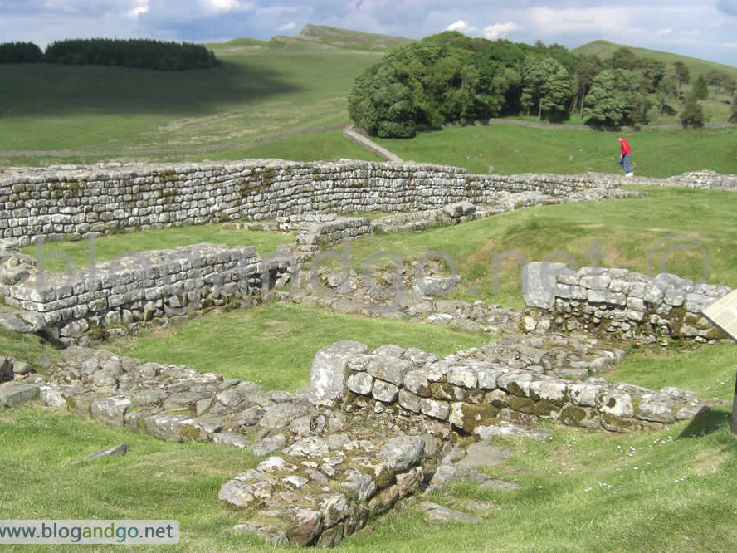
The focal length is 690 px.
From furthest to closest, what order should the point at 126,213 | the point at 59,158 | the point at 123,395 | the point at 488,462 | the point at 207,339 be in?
the point at 59,158, the point at 126,213, the point at 207,339, the point at 123,395, the point at 488,462

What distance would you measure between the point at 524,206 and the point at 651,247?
11581 mm

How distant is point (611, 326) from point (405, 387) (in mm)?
6442

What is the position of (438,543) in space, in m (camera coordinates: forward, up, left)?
(6.97, -2.68, -0.70)

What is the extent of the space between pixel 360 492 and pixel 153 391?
5297mm

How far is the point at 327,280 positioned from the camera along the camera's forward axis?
19.6 metres

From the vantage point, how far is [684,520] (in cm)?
647

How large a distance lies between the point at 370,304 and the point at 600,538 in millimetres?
12122

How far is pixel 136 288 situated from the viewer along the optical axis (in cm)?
1608

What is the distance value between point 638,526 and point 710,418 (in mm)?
2948

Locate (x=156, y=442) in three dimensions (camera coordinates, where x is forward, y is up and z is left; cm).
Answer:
(996, -236, 302)

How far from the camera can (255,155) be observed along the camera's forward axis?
63575 millimetres

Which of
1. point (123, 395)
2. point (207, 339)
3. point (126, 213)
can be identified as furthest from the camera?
point (126, 213)

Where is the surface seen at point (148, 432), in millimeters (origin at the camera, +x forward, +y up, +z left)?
(10396, -2317, 3279)

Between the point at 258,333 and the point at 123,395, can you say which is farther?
the point at 258,333

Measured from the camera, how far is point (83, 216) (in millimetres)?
22270

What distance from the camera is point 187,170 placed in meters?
24.9

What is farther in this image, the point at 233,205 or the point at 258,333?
the point at 233,205

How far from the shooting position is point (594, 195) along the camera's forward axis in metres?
31.8

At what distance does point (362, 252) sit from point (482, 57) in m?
64.1

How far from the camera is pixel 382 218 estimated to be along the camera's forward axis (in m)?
24.8

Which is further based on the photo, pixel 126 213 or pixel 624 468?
pixel 126 213

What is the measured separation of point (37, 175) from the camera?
21.8m
